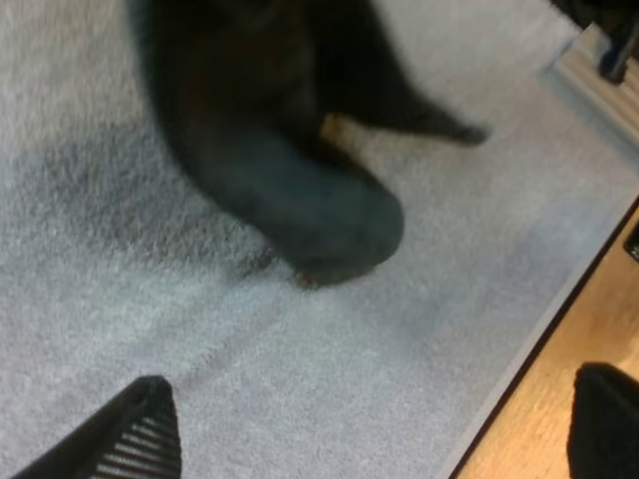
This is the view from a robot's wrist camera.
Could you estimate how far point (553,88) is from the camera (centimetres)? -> 55.0
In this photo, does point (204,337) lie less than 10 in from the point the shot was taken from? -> No.
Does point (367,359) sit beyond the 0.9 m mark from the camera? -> No.
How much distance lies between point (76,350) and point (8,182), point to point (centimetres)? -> 10.1
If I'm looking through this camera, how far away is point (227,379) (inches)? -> 14.2
